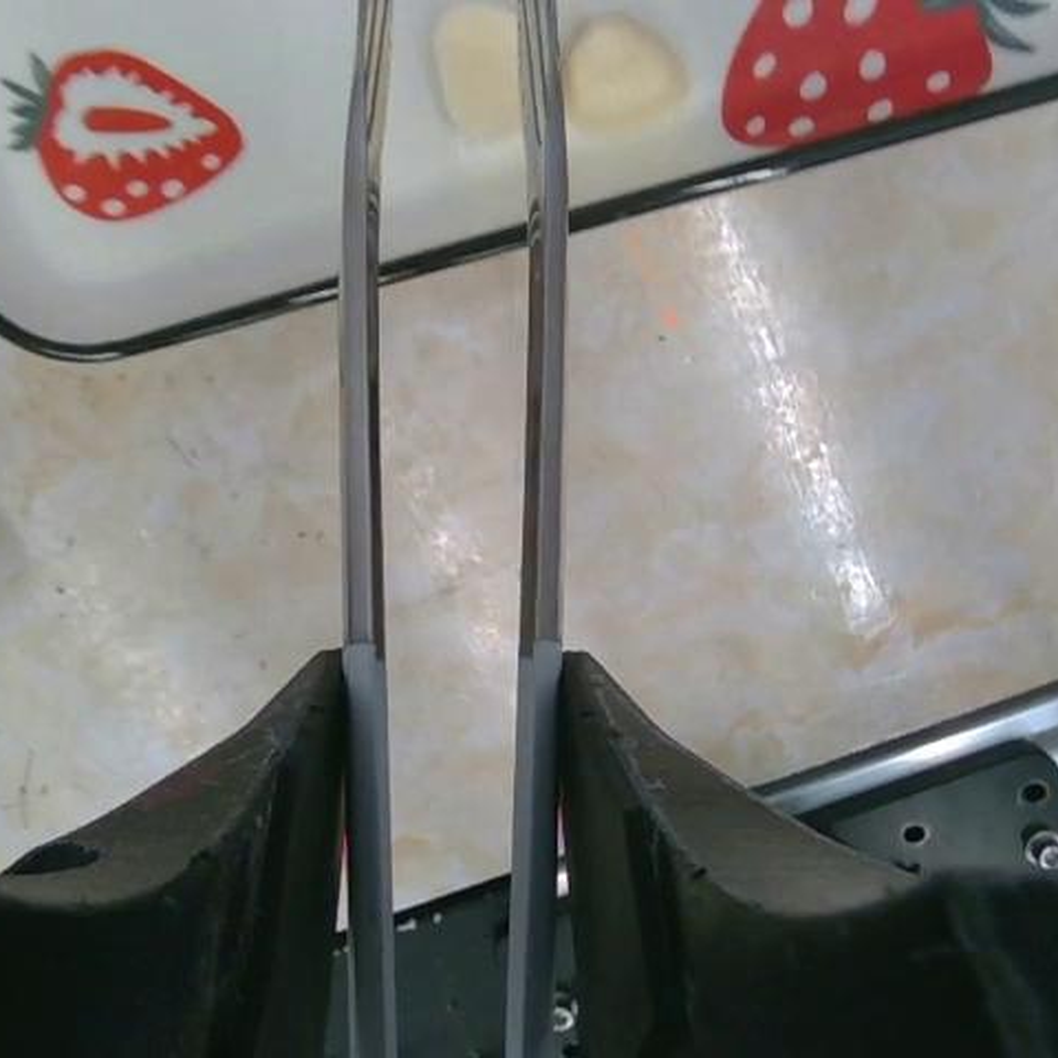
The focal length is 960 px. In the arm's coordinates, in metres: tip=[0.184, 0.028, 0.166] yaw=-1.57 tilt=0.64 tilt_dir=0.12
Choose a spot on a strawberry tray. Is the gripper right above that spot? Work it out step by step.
Strawberry tray: at (115, 131)
Going straight down, the gripper lands at: (507, 484)
Gap right in the image ≈ -0.114 m
Gap up in the image ≈ 0.103 m
Image right, in the arm's axes = (cos(yaw), sin(yaw)) = (cos(-1.57), sin(-1.57)) = (0.001, -1.000)
Image up, in the arm's axes = (-sin(yaw), cos(yaw)) = (1.000, 0.001)
Move = gap right × image right + gap up × image up = -0.114 × (0.001, -1.000) + 0.103 × (1.000, 0.001) = (0.103, 0.114) m
Target = tip + move = (0.184, 0.028) + (0.103, 0.114) = (0.287, 0.142) m
Length of the move = √(0.103² + 0.114²) = 0.154 m
Lined up (within 0.02 m)? 0.154 ≥ 0.02, so no
